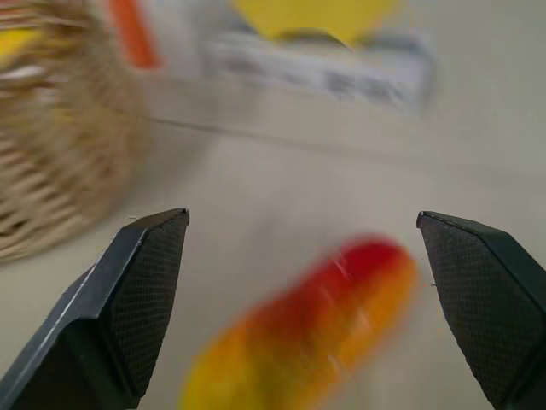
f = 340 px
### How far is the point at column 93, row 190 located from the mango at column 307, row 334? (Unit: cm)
about 14.5 centimeters

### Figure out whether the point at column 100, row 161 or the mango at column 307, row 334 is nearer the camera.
the mango at column 307, row 334

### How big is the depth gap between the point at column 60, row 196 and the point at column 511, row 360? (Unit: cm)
about 11.6 centimeters

